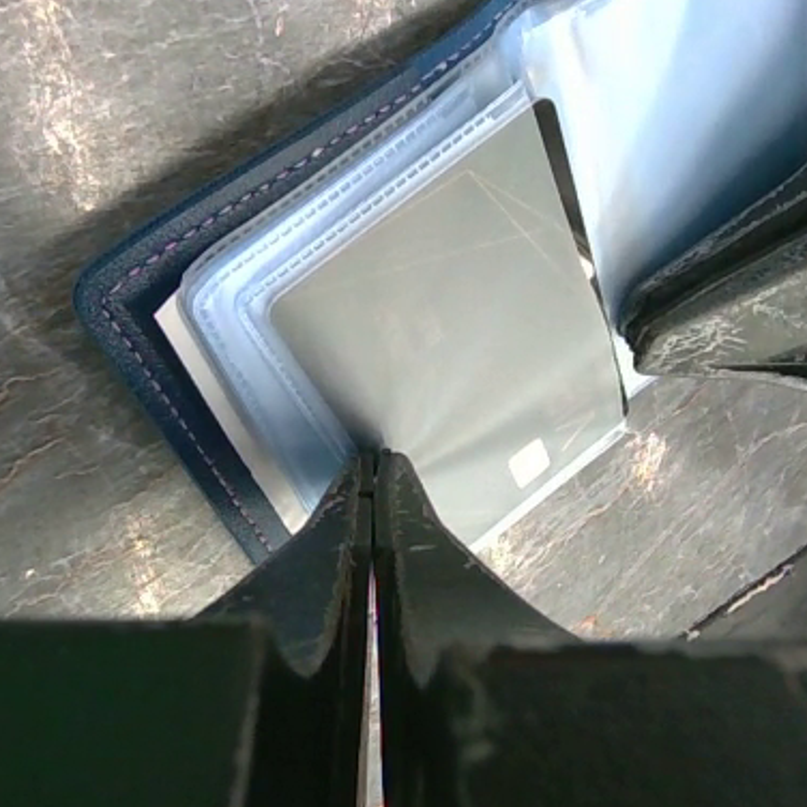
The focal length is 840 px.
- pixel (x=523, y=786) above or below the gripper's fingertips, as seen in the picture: below
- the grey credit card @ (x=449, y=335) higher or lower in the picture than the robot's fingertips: higher
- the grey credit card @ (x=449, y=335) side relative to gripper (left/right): right
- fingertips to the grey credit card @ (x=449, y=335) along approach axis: 1.6 cm
